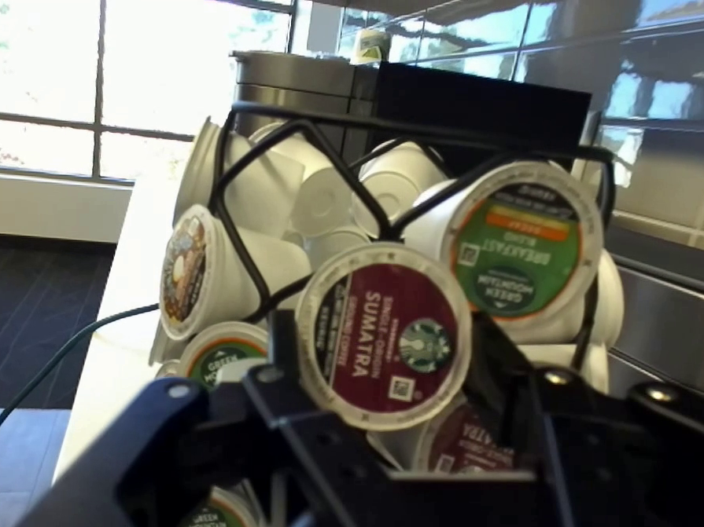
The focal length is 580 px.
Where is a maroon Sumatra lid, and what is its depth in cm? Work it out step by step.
Pixel: (383, 309)
Opposite edges: (377, 243), (393, 429)
Size in pixels = √((393 - 377)² + (429 - 243)²) = 187 px
Real size ≈ 5.0 cm
Distance = focal length · real size / size in pixels = 580 · 5.0 / 187 = 15.5 cm
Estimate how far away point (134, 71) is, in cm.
369.2
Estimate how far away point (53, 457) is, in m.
1.83
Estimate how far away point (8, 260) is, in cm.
362.8
